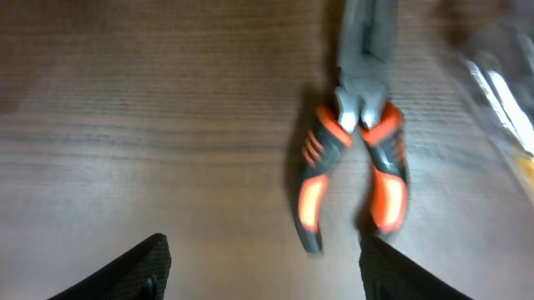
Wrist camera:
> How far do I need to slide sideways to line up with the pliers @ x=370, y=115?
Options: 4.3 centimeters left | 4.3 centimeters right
4.3 centimeters right
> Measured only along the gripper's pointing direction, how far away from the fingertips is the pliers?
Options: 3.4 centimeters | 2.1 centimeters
3.4 centimeters
